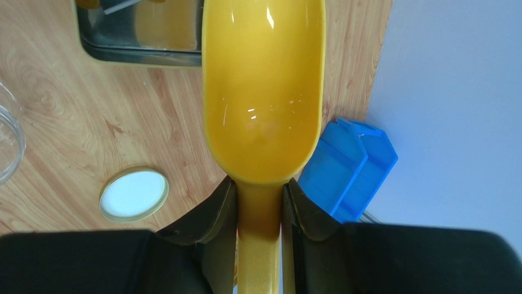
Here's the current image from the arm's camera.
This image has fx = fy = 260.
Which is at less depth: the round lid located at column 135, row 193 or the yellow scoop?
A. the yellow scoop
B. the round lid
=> A. the yellow scoop
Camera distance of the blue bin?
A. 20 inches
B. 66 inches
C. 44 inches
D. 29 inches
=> A. 20 inches
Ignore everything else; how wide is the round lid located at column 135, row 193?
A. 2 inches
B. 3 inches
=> B. 3 inches
